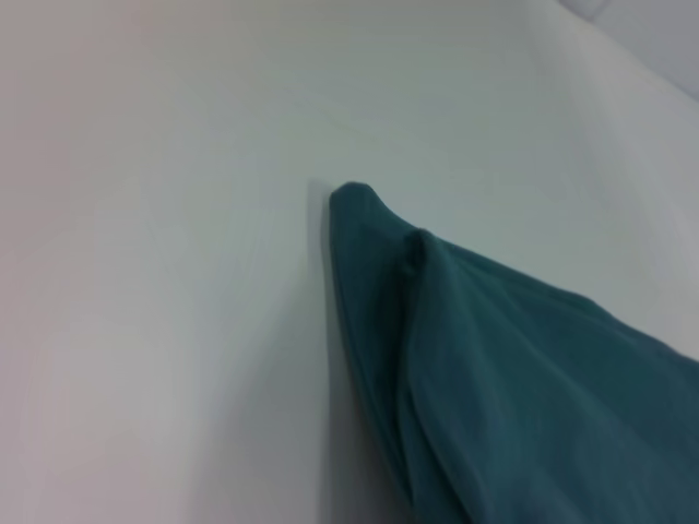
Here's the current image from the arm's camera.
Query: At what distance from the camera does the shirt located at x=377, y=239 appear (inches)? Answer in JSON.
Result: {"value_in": 12.9}
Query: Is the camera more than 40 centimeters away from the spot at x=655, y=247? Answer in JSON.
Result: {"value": true}
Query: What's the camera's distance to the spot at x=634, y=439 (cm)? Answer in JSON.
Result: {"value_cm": 34.8}
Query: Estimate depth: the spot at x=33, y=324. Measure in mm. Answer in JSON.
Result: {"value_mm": 201}
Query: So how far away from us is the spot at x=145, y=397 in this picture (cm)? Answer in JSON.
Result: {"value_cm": 20.7}
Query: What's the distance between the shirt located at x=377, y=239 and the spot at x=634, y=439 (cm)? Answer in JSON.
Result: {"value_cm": 17.0}
